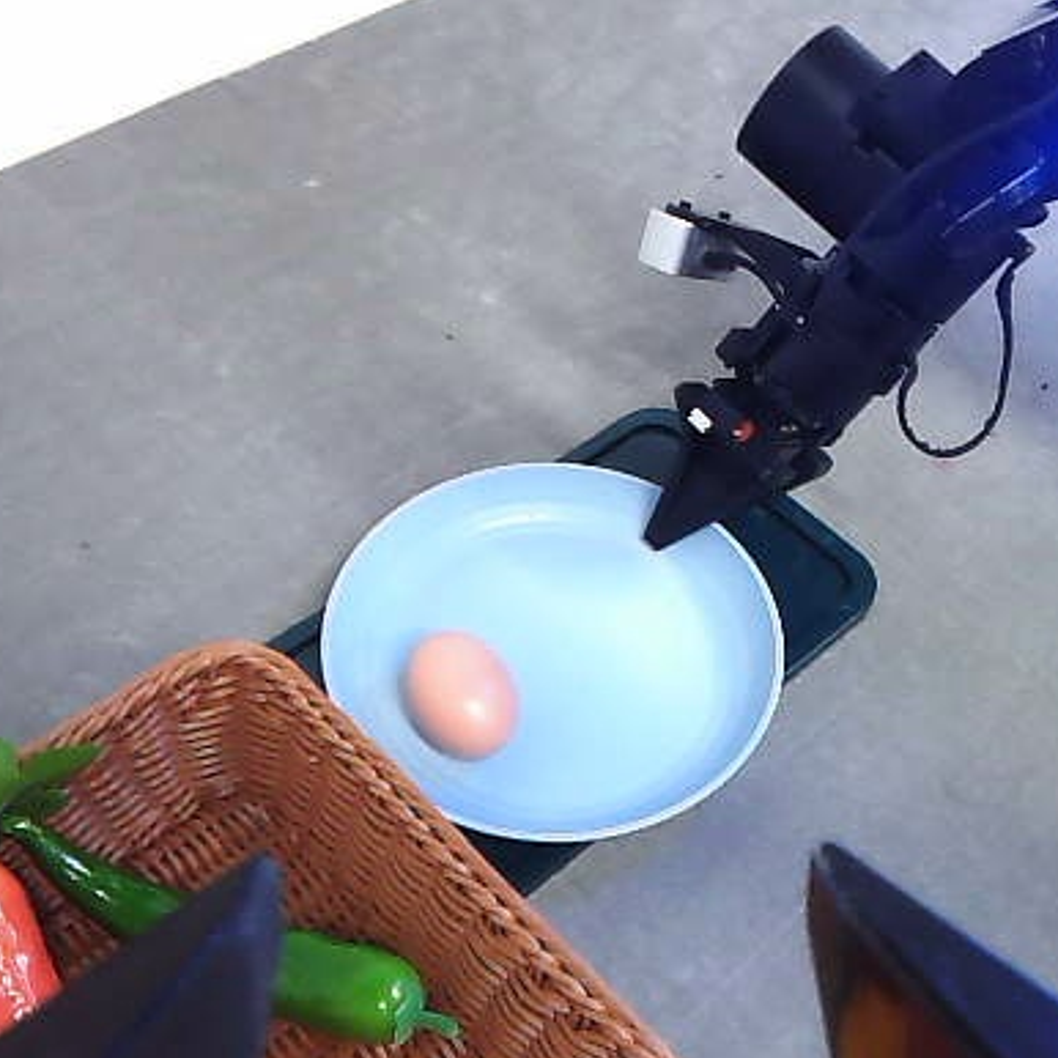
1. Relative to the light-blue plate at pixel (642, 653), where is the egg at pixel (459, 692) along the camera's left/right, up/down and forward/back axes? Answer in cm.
left by 8.2, down by 1.4 and back by 4.5
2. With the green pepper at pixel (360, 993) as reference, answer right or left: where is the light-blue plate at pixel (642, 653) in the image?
right
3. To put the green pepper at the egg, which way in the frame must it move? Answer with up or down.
up
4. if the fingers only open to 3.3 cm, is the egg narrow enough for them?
No
